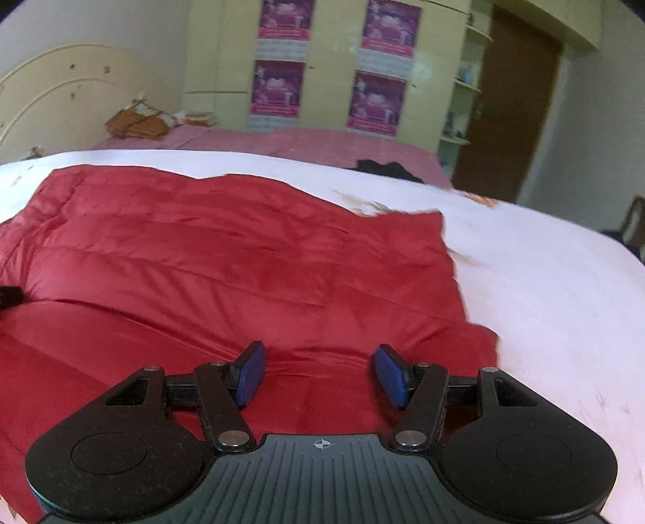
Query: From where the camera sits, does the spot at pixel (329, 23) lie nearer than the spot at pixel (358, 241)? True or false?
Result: False.
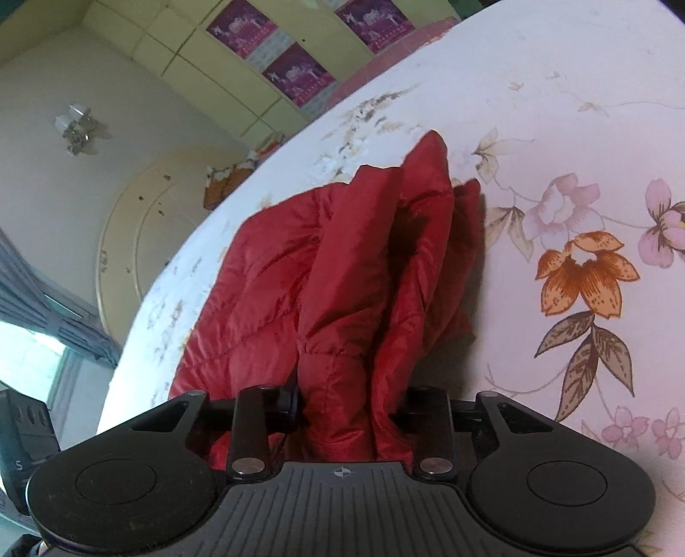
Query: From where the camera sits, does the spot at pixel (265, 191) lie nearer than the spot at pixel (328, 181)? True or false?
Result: False.
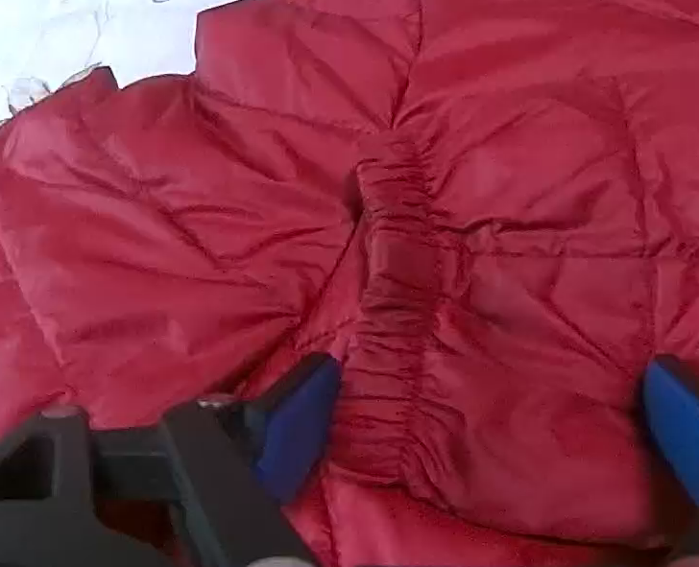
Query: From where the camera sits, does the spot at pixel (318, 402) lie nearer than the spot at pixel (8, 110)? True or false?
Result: True.
